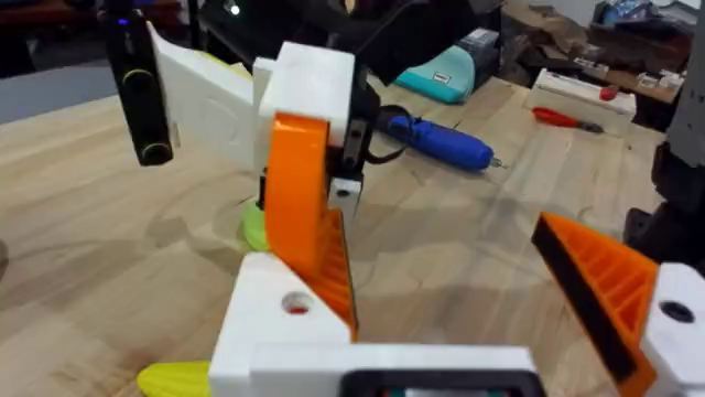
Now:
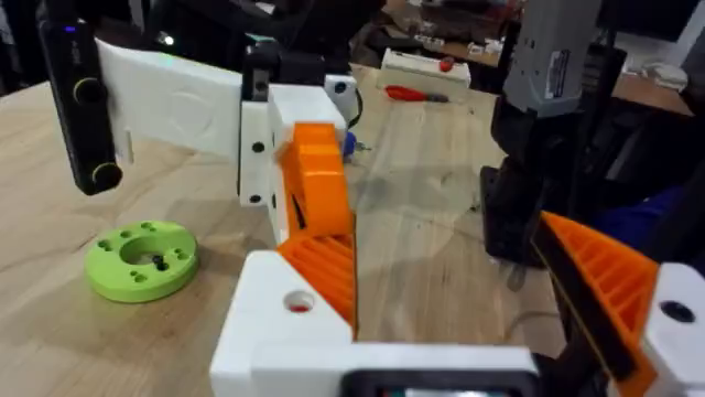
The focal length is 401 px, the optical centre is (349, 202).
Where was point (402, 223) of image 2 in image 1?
[527, 246]
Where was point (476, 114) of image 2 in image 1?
[634, 150]
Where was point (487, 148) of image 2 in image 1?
[641, 189]
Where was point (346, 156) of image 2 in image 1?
[477, 169]
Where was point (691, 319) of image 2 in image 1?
on the gripper
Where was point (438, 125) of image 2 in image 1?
[587, 155]
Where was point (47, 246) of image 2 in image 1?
[216, 196]
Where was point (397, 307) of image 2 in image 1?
[505, 330]
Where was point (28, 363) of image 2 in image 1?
[191, 282]
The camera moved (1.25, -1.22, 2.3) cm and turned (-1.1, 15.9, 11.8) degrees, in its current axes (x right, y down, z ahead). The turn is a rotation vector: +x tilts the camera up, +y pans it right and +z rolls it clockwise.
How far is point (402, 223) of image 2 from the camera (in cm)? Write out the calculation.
Match in image 1: (527, 246)
Lens distortion: small
Without the rotation = (527, 246) rotated by (1.1, -15.9, -11.8) degrees = (410, 212)
Disparity in y = 212 - 223 = -11 px
Pixels from centre = 212 - 202 = 10 px
Depth = (focal length * move down - pixels from centre * move ahead) / disparity = (401 * (-1.22) - 10 * 2.3) / (-11) = (-489.22 - 23) / (-11) = -512.22 / (-11) = 46.6 cm
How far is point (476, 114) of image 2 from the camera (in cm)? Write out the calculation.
Match in image 1: (634, 150)
Lens distortion: small
Without the rotation = (634, 150) rotated by (1.1, -15.9, -11.8) degrees = (478, 110)
Disparity in y = 110 - 114 = -4 px, too small to triangulate
Estimated depth ≈ 81.1 cm
